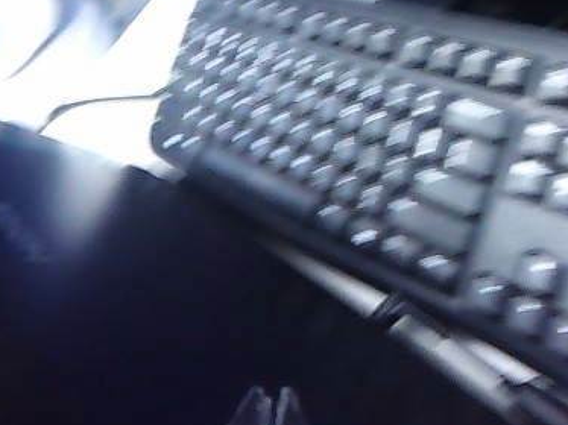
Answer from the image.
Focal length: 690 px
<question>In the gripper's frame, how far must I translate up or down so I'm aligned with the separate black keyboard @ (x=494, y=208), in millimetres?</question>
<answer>103 millimetres down</answer>
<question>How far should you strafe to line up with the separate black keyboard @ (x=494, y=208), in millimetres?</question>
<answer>74 millimetres to the right</answer>
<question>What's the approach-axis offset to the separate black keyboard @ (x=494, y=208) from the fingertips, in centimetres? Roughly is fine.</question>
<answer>~17 centimetres</answer>
